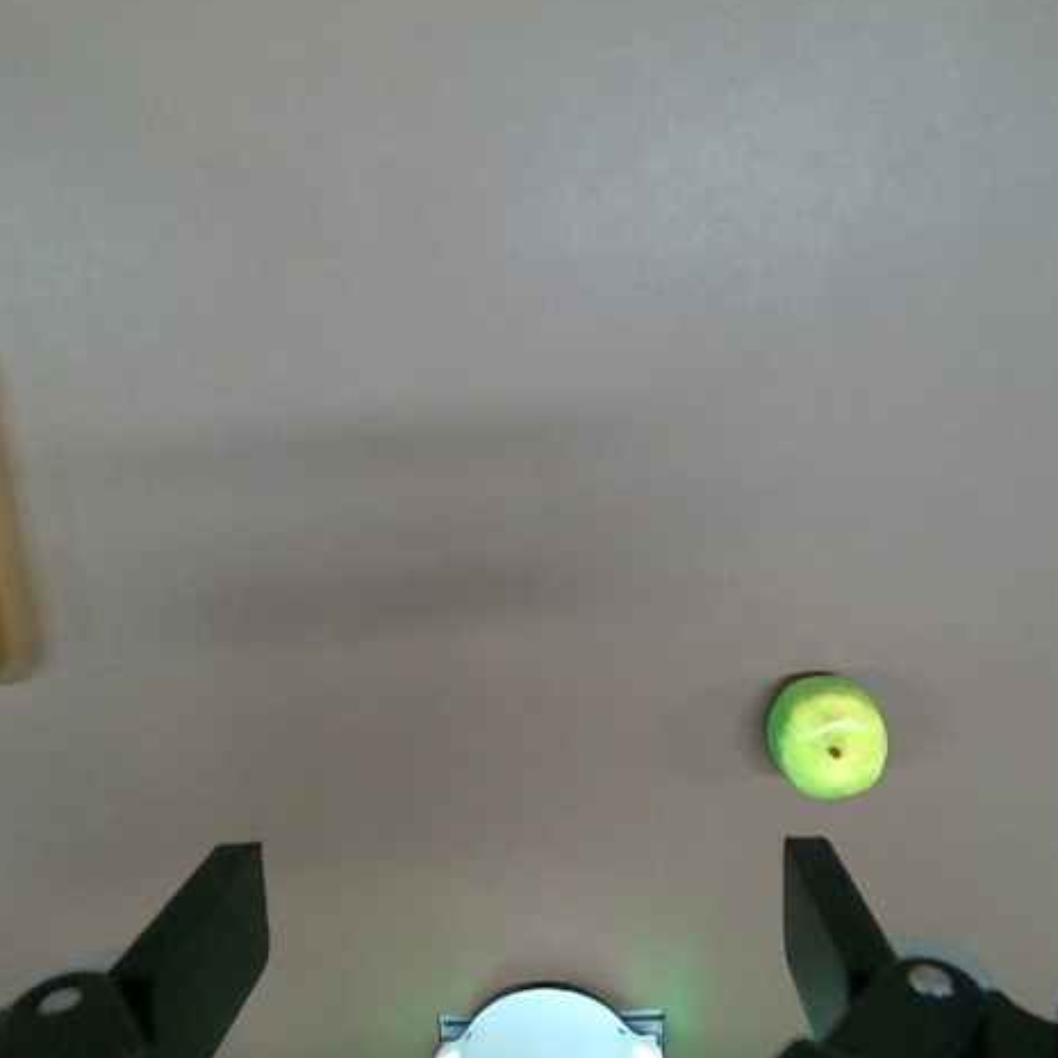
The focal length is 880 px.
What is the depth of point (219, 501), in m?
0.608
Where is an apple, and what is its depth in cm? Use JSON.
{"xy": [829, 731], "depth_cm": 58.1}
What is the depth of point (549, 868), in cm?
68.6
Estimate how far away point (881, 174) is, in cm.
54.1
